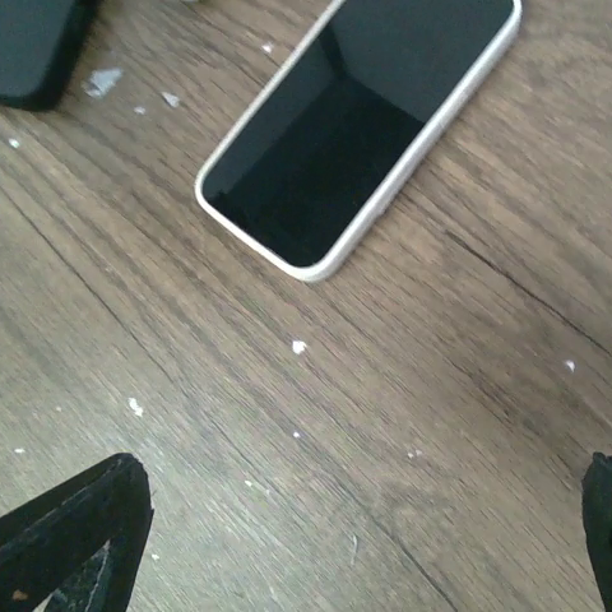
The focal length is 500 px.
How far does the hand need to go straight ahead to be even with the white case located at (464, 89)? (in cm)
15.1
Before approaching the white case, how far must I move horizontally and vertically to be lined up? (in cm) Positive means right and up.
[+4.0, +6.6]
